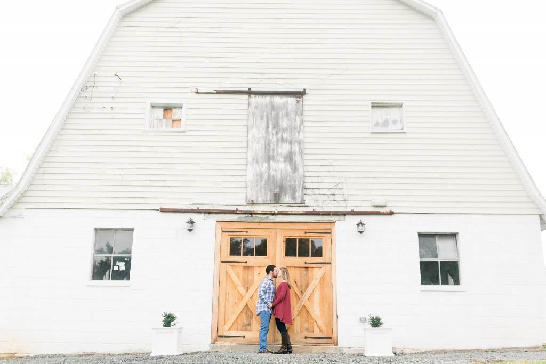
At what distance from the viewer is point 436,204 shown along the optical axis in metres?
10.1

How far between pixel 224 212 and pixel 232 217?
21 centimetres

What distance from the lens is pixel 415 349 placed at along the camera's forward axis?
371 inches

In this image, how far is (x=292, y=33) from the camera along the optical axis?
11.1m

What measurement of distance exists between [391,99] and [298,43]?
100 inches

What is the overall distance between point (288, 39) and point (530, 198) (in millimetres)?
6529

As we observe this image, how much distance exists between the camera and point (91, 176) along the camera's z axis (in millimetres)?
10352

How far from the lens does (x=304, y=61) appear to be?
36.0 feet

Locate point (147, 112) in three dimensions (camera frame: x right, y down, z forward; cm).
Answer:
(-288, -160, 1069)

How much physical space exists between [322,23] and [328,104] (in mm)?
2071

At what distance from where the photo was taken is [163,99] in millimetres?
10766

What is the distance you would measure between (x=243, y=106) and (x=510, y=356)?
7395 mm

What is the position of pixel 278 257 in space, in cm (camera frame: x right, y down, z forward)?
(12, 162, 1000)

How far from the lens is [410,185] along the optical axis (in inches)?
403

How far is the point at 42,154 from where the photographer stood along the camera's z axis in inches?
405

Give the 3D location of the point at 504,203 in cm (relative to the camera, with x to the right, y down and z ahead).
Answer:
(504, 48, 1008)

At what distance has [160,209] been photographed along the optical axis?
10117mm

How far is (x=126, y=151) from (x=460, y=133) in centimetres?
757
